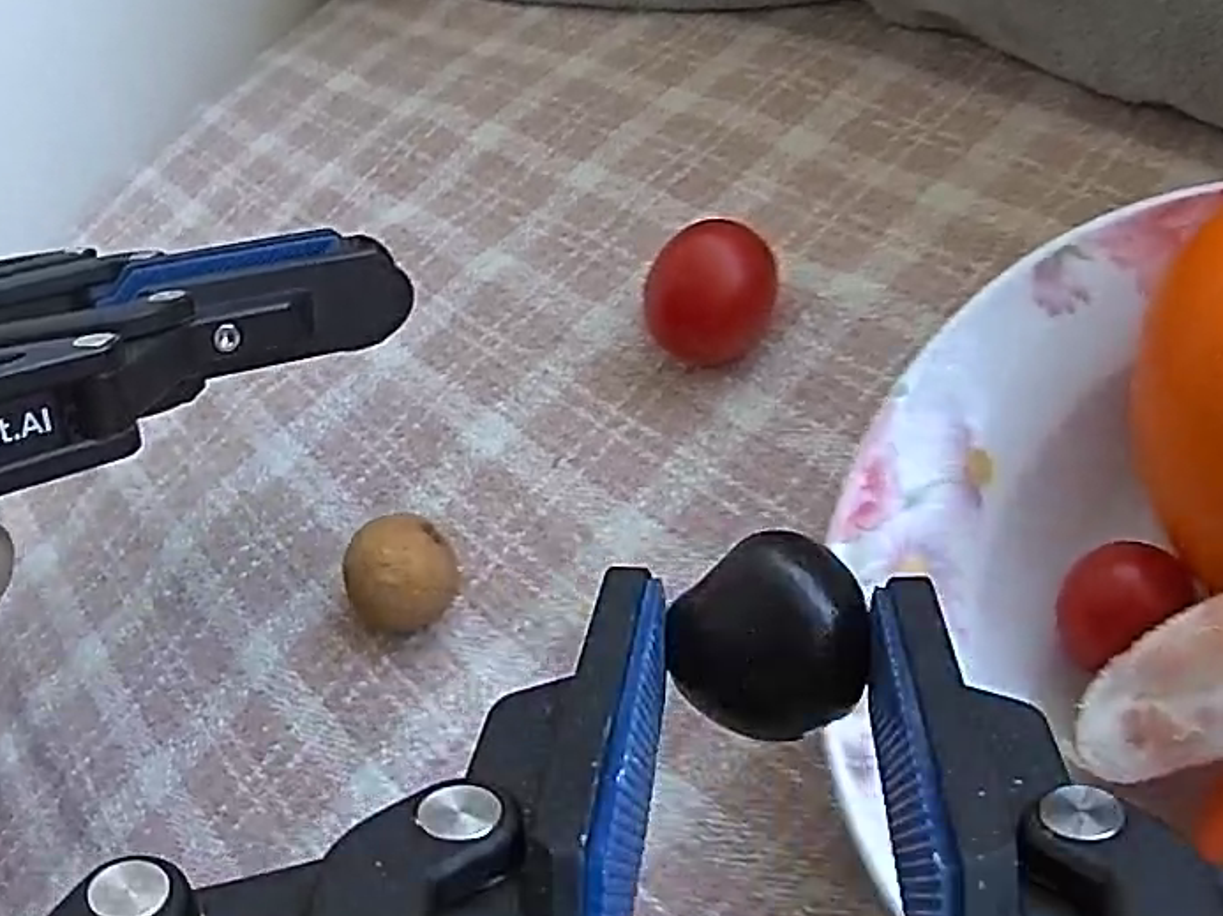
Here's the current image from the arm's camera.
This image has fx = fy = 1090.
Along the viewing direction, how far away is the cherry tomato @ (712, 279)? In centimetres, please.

24.2 centimetres

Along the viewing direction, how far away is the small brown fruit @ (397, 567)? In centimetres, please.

21.3 centimetres

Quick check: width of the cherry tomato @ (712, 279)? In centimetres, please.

3.0 centimetres

